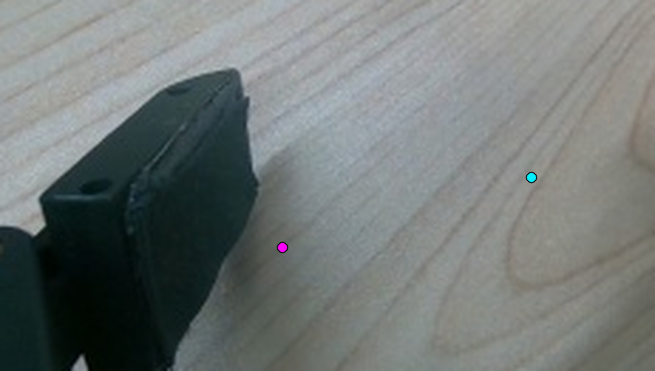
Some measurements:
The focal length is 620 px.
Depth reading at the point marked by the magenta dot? The point marked by the magenta dot is at a depth of 103 mm.
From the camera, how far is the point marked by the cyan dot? The camera is separated from the point marked by the cyan dot by 100 mm.
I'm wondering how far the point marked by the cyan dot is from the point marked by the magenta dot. distance from the point marked by the magenta dot to the point marked by the cyan dot is roughly 43 mm
